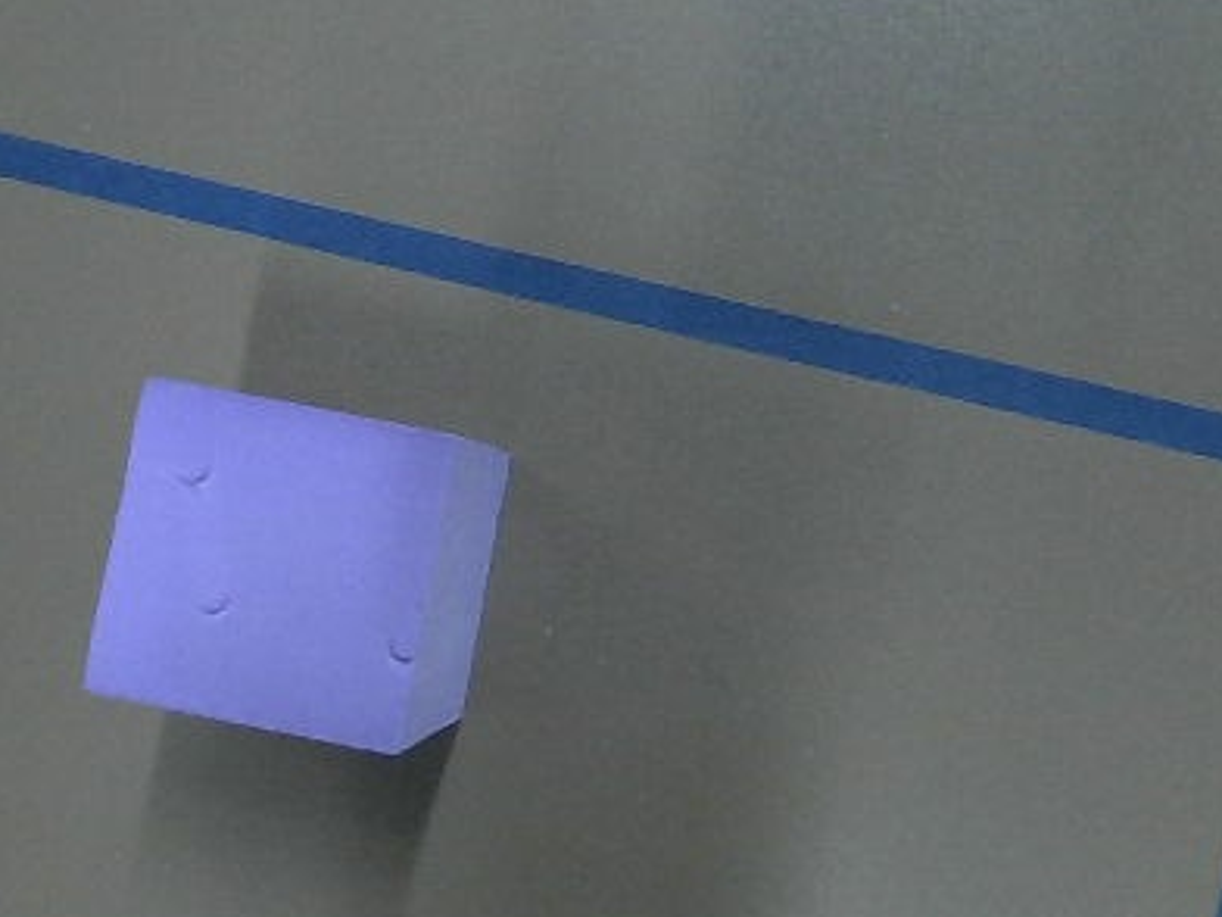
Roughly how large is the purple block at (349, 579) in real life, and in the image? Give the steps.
True span: about 7.5 cm
Endpoints: (115, 533), (479, 606)
Span in the image = sqrt((479 - 115)^2 + (606 - 533)^2) = 371 px
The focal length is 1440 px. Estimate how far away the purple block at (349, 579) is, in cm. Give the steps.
Depth = focal length * true span / span in the image = 1440 * 7.5 / 371 = 29.1 cm
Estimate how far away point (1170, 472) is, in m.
0.313
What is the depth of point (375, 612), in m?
0.264
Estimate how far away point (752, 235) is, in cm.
32.2
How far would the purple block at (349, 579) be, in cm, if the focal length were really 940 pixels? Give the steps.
Depth = focal length * true span / span in the image = 940 * 7.5 / 371 = 19.0 cm
